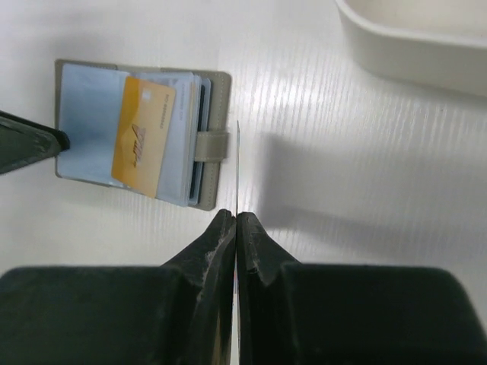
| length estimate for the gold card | 8.4 centimetres |
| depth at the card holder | 21.7 centimetres |
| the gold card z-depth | 22.9 centimetres |
